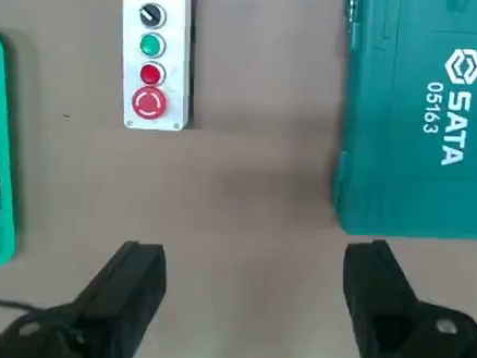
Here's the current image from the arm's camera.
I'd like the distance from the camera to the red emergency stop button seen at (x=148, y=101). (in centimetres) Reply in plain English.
Measured from the camera, the red emergency stop button seen at (x=148, y=101) is 49 cm away.
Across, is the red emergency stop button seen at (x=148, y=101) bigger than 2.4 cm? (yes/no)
yes
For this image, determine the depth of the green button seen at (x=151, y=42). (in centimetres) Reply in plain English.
The distance between the lens and the green button seen at (x=151, y=42) is 48 cm.
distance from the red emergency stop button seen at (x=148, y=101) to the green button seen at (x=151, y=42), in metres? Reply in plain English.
A straight line from the red emergency stop button seen at (x=148, y=101) to the green button seen at (x=151, y=42) would be 0.07 m long.
